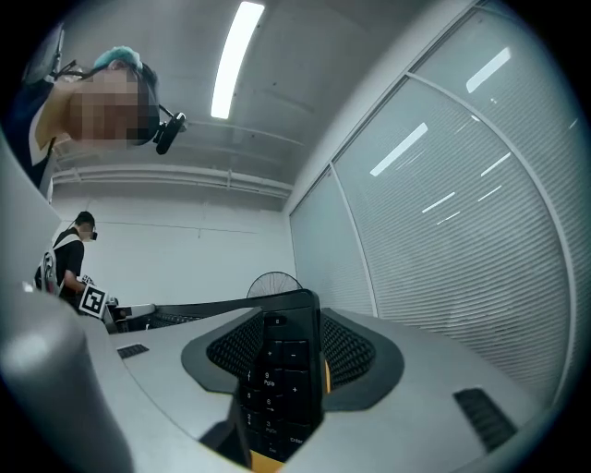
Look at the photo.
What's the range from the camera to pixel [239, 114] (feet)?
4.8
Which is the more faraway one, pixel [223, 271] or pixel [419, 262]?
pixel [223, 271]
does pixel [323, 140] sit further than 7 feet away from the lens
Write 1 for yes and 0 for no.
0
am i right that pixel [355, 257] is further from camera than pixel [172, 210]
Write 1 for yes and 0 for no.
0
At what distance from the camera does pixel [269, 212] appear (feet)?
6.5
